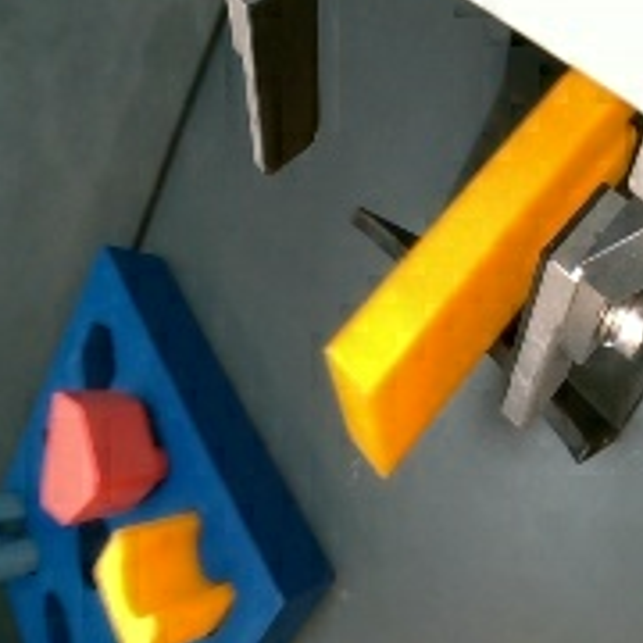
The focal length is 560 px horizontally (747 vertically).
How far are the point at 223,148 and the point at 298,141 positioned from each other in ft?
0.776

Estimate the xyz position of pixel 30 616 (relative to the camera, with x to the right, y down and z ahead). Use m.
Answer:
(-0.224, 0.170, 0.432)

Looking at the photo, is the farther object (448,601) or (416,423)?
(448,601)

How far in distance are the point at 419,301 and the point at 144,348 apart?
238mm

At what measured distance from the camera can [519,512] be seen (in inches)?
10.51

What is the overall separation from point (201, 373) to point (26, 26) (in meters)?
0.211

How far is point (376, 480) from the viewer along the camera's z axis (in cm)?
31.5

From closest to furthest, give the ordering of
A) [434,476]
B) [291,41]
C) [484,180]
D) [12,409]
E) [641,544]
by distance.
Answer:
[291,41]
[484,180]
[641,544]
[434,476]
[12,409]

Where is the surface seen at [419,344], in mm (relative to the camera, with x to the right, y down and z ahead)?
(31, 6, 173)

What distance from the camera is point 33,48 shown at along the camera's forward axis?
1.303ft

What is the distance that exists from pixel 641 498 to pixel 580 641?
0.191 ft

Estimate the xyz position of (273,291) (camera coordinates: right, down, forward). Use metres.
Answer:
(-0.031, -0.014, 0.368)

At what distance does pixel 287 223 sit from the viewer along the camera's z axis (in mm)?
364

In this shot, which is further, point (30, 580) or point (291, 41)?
point (30, 580)

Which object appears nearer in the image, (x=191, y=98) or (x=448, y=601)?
(x=448, y=601)

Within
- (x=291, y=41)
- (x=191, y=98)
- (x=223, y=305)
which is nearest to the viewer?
(x=291, y=41)

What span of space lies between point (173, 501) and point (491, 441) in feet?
0.626

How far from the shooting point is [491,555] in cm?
27.4

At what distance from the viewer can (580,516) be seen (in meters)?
0.250

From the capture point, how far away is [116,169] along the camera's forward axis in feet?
1.400

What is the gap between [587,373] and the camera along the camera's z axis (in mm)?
246

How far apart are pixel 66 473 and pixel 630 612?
29.6 centimetres

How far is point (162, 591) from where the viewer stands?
298mm
